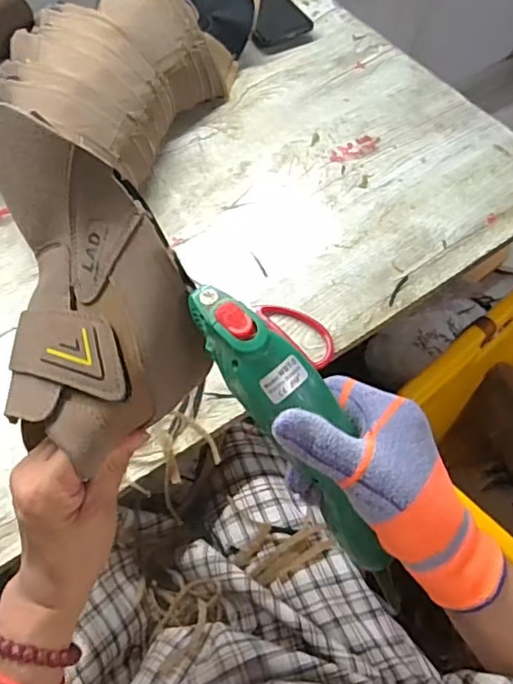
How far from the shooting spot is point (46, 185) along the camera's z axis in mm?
323

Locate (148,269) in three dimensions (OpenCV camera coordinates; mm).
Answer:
(-60, -40, 316)

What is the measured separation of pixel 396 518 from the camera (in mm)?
304

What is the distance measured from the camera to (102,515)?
32.8cm

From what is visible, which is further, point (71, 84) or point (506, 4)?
point (506, 4)

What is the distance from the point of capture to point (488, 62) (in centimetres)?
178.4

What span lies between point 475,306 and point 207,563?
2.696ft

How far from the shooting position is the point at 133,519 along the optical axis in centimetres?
54.1

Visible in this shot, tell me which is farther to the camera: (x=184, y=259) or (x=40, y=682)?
(x=184, y=259)

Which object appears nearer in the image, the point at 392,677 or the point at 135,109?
the point at 392,677

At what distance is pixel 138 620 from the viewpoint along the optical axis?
1.645ft

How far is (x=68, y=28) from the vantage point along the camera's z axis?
630mm

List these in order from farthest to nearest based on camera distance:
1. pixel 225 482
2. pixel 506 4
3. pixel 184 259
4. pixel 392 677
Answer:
pixel 506 4 → pixel 184 259 → pixel 225 482 → pixel 392 677

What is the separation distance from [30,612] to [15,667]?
2.8 centimetres

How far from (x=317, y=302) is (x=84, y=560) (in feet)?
1.23

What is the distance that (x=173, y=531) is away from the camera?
580mm

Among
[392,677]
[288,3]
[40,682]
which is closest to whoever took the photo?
[40,682]

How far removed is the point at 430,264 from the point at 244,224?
21.6 cm

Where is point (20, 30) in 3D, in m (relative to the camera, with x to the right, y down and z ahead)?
(-0.275, -0.363, 0.655)

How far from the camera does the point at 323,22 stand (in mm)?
891

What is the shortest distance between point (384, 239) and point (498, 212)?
0.484ft

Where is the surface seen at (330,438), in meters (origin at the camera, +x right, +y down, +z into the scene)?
(0.038, 0.050, 0.295)
